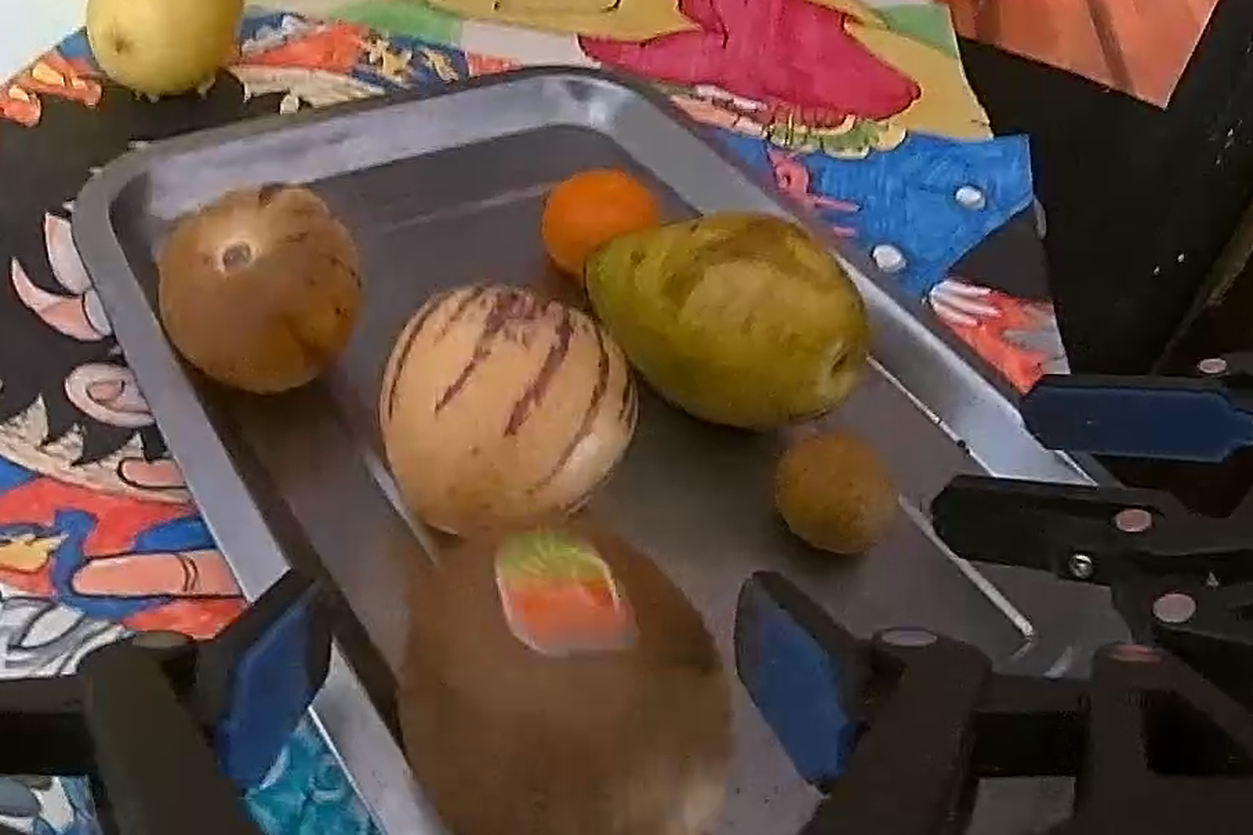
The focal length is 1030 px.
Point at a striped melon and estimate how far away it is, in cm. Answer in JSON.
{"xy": [505, 391], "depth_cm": 19.4}
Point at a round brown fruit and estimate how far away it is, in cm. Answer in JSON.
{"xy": [260, 286], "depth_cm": 21.8}
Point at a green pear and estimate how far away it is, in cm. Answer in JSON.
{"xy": [743, 323], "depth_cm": 22.5}
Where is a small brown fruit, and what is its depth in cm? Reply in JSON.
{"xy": [835, 485], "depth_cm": 21.9}
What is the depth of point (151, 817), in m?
0.067
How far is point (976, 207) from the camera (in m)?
0.338
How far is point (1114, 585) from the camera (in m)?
0.157
